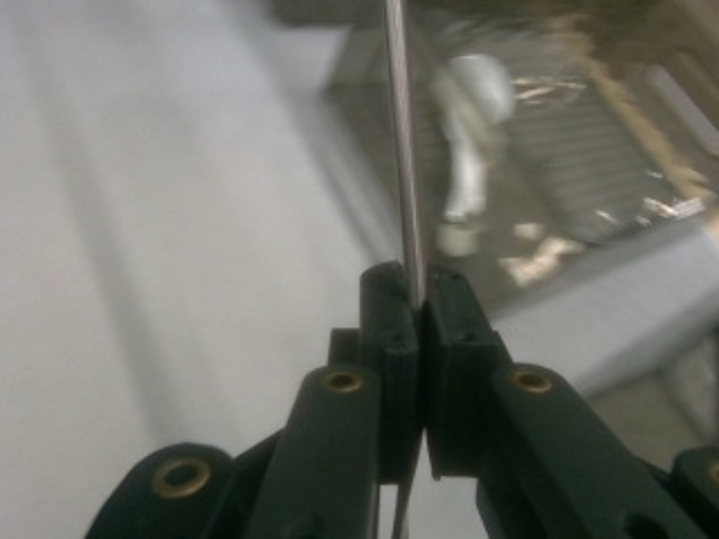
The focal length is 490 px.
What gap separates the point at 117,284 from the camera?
17.0cm

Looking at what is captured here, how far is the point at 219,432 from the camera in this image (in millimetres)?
160

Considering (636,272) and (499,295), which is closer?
(499,295)

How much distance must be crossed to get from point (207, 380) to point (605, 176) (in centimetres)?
28.8

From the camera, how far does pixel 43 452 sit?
140 millimetres

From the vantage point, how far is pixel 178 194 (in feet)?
0.644

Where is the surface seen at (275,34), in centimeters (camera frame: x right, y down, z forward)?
(-4.6, -12.8, 26.5)

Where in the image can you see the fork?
[403, 138]

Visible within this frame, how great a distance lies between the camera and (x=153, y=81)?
0.218m

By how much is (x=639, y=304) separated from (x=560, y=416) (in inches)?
9.99

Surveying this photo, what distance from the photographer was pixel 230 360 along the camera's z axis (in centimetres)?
17.2

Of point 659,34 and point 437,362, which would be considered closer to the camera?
point 437,362

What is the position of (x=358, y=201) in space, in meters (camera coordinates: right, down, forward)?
(0.000, -0.032, 0.231)

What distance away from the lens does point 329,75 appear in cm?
26.3

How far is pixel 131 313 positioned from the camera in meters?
0.167

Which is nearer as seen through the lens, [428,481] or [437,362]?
[437,362]

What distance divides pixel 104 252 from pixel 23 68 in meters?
0.090

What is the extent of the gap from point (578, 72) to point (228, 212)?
0.313 m
